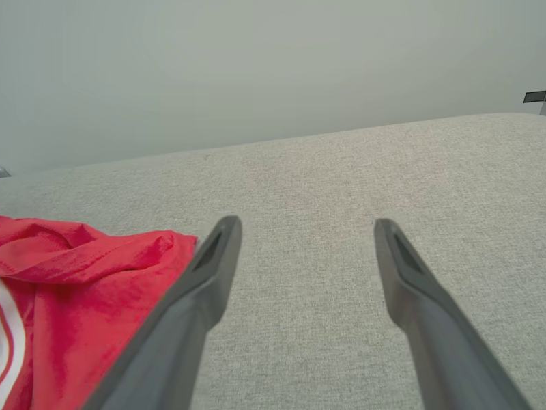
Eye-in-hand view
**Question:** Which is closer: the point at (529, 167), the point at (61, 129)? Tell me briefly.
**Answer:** The point at (529, 167), I think.

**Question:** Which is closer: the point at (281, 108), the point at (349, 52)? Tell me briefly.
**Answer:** The point at (349, 52), I think.

